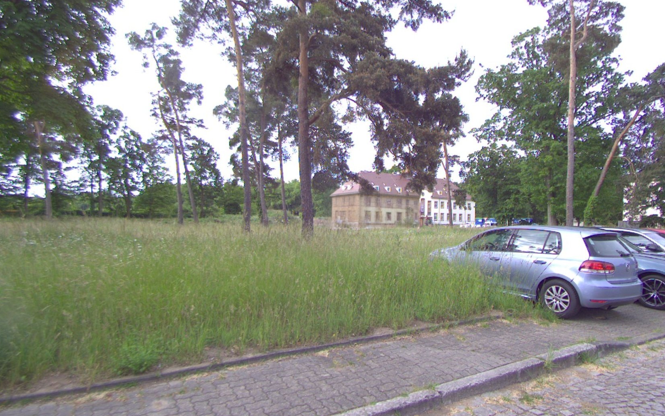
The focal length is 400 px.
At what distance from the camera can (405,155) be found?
1297 centimetres

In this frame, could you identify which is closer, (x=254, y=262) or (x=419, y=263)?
(x=254, y=262)

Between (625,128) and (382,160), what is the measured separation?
45.3 m

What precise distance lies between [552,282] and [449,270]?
1.65 meters

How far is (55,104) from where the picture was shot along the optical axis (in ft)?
51.0

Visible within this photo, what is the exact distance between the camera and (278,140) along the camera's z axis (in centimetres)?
4991

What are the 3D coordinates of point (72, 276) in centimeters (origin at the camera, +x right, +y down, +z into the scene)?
(-261, 66, 404)

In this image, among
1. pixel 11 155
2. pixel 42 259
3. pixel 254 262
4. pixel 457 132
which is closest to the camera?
pixel 42 259

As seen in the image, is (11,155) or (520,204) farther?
(520,204)

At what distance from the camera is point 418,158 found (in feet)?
38.7

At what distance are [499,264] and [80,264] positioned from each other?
20.2 ft

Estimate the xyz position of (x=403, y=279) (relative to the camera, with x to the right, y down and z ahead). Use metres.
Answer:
(1.08, 1.04, 5.91)

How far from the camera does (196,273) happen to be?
15.8 feet

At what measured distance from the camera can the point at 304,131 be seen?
49.0 ft

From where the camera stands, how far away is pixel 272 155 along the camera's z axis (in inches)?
2113

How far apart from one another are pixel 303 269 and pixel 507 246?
4.08 m

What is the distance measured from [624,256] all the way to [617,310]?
1.04 m

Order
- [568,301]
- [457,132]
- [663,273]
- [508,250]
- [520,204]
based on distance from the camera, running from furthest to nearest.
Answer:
[520,204]
[457,132]
[663,273]
[508,250]
[568,301]

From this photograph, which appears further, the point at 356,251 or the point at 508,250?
the point at 508,250

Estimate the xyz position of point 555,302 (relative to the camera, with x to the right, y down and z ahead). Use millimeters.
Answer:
(3655, 1490, 6323)

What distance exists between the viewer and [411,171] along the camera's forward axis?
11658 millimetres

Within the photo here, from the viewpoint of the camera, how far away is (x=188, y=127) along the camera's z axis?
1942 inches

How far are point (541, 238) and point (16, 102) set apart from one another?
21731mm
